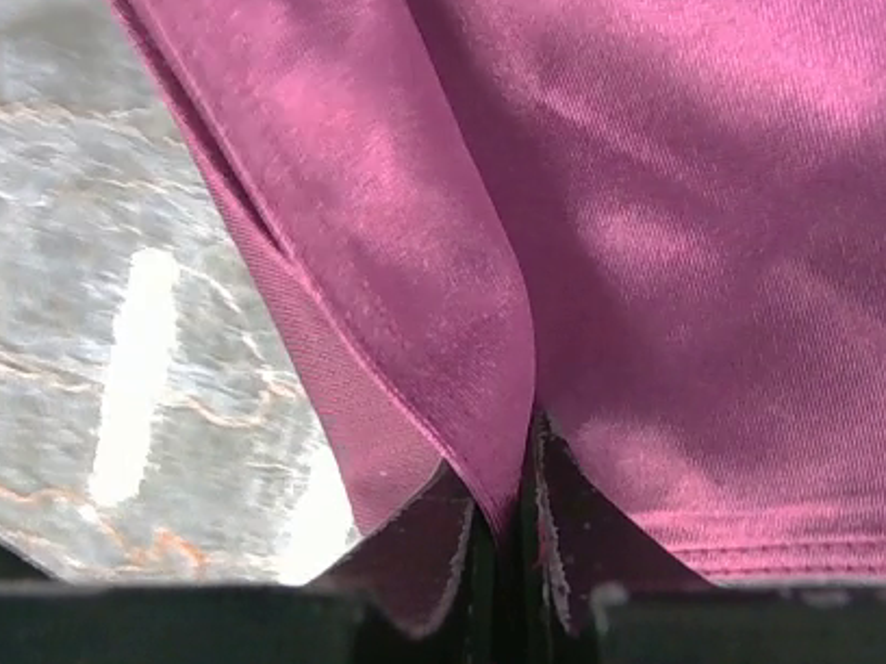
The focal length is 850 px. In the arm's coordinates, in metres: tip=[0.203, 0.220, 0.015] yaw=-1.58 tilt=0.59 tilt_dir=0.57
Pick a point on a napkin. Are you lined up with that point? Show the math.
Napkin: pixel (748, 116)
Where the gripper would land: (526, 412)
Offset right in the image ≈ 0.035 m
Offset up in the image ≈ 0.056 m
Image right, in the arm's axes = (cos(yaw), sin(yaw)) = (cos(-1.58), sin(-1.58)) = (-0.009, -1.000)
Image up, in the arm's axes = (-sin(yaw), cos(yaw)) = (1.000, -0.009)
Move = offset right × image right + offset up × image up = 0.035 × (-0.009, -1.000) + 0.056 × (1.000, -0.009) = (0.056, -0.036) m
Goal = tip + move = (0.203, 0.220) + (0.056, -0.036) = (0.259, 0.184) m
Distance to move = √(0.056² + (-0.036)²) = 0.067 m
Lined up (within 0.02 m)? 0.067 ≥ 0.02, so no
